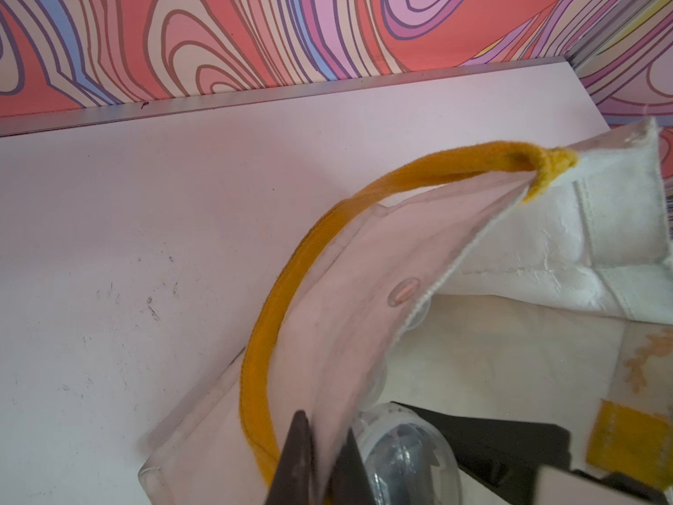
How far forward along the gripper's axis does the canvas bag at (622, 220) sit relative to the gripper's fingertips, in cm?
9.1cm

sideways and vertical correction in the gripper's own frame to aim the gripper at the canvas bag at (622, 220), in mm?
169mm to the right and 34mm up

